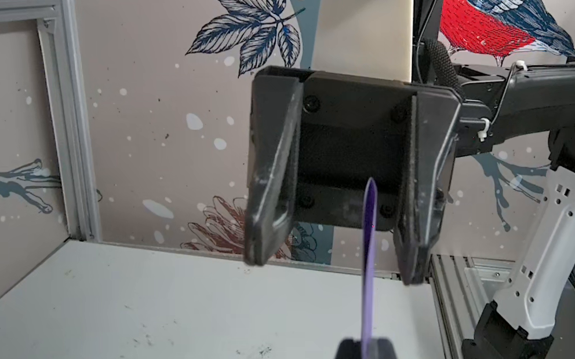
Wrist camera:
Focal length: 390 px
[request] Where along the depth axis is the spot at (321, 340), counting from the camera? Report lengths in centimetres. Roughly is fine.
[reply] 65 centimetres
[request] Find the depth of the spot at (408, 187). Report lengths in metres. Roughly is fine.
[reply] 0.13 metres
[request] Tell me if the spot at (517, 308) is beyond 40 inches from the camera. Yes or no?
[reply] no
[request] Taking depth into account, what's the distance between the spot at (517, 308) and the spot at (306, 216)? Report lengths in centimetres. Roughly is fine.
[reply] 40 centimetres
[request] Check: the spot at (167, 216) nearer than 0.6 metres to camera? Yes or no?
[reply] no
